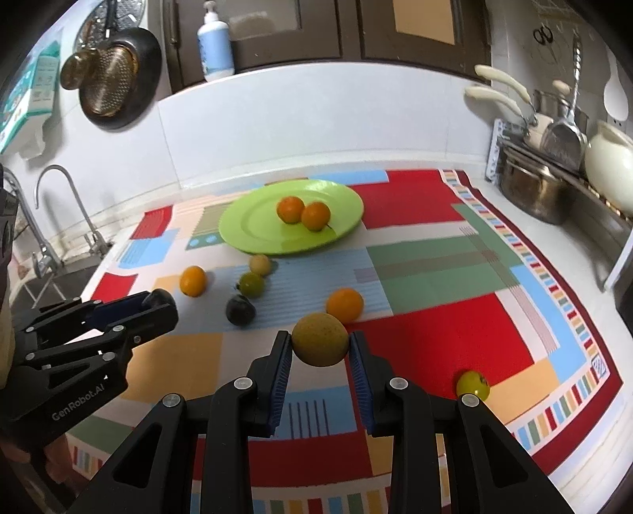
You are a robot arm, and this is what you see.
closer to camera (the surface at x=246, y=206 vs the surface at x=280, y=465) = surface at x=280, y=465
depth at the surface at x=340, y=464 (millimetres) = 132
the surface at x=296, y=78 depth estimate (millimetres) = 330
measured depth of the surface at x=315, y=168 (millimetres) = 445
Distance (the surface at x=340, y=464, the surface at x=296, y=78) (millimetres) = 522
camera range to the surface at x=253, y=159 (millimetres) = 430
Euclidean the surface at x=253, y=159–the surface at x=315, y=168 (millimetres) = 125
